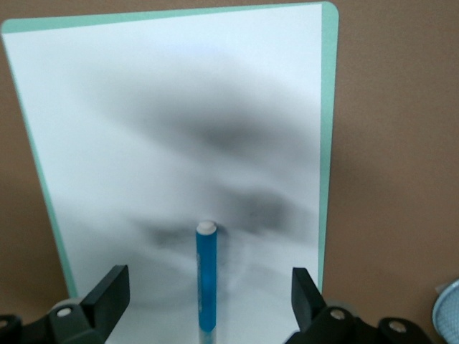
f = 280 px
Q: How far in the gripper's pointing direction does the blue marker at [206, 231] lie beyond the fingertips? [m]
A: 0.050
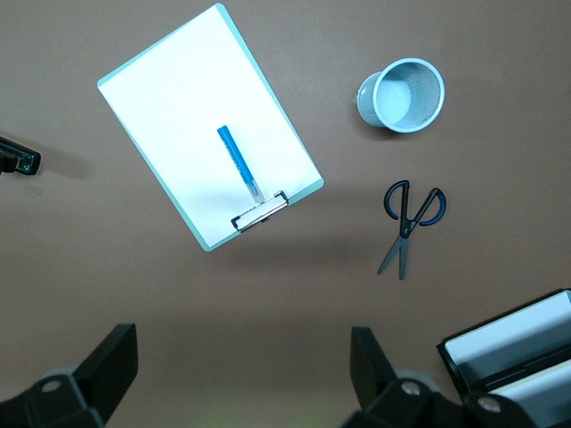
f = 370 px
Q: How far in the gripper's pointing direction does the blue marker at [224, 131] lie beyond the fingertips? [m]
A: 0.398
